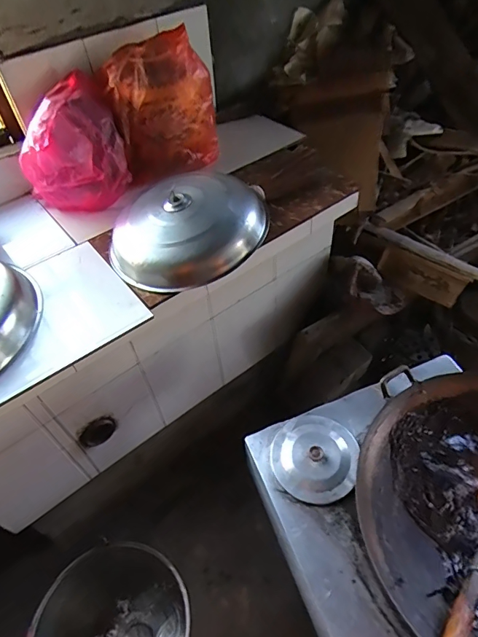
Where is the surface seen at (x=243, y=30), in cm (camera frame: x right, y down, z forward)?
(1.2, -86.3, 126.8)

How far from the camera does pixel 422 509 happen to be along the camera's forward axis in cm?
66.1

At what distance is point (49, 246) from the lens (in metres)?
1.207

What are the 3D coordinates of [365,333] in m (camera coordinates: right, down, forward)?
(0.428, 0.051, 1.435)

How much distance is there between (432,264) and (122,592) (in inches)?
44.87

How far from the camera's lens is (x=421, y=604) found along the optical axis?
0.540 metres

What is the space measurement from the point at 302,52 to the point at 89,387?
4.055 ft

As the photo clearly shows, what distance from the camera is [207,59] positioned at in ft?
4.020

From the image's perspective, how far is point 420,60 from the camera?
4.747 feet

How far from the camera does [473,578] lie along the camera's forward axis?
0.554 m

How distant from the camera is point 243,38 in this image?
128.0 centimetres

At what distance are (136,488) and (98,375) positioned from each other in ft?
2.161

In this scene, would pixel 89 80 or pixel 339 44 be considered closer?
pixel 89 80

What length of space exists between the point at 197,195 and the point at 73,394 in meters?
0.477

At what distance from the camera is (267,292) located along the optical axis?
3.643 ft

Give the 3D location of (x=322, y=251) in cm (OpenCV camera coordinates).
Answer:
(23.0, -18.6, 117.0)

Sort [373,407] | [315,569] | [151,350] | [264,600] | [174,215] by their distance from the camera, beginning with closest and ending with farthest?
[315,569] < [373,407] < [174,215] < [151,350] < [264,600]

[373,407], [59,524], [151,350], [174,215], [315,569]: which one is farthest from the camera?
[59,524]

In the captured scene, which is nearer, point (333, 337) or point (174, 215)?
point (174, 215)

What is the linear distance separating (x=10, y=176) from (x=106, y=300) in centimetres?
56.5

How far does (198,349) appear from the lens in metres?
1.072

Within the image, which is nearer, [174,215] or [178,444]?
[174,215]

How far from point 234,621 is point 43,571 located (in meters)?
0.627
